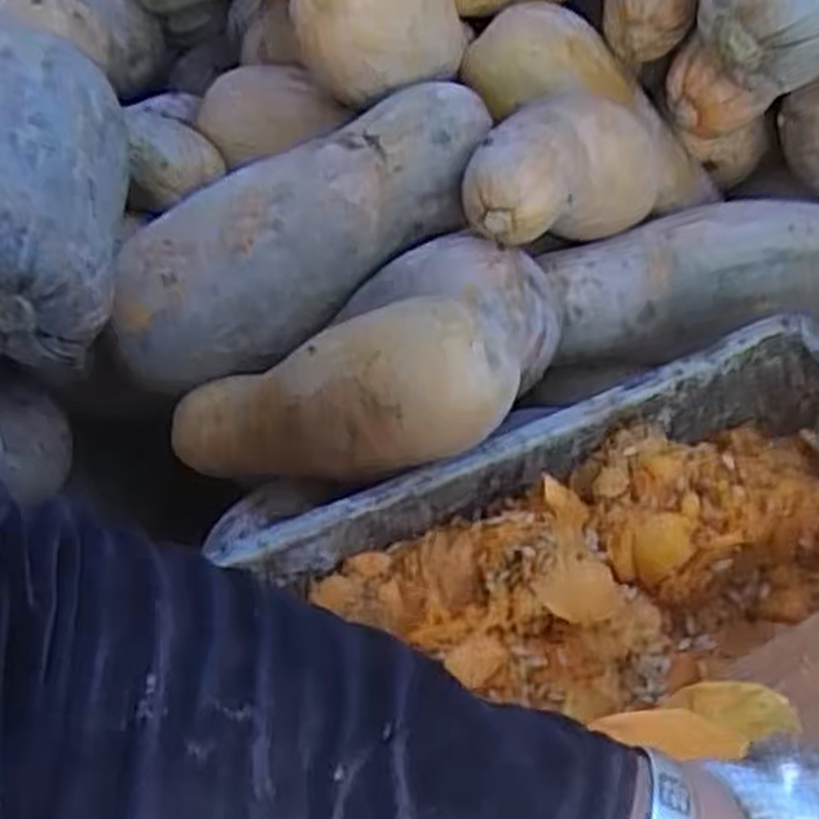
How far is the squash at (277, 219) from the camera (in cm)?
88.7
